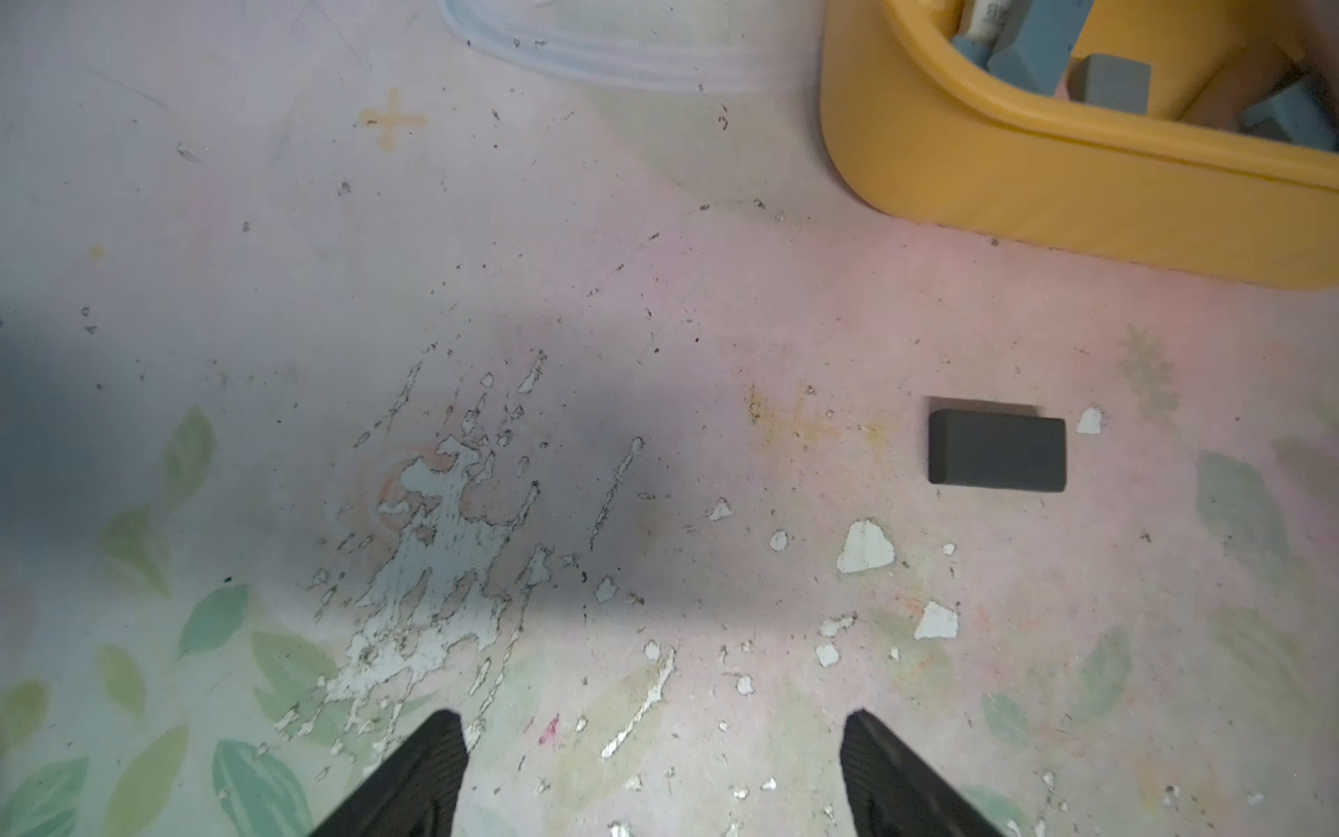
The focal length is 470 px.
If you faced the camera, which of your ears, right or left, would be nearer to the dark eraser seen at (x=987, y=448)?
left

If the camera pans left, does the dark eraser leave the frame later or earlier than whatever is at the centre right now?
earlier

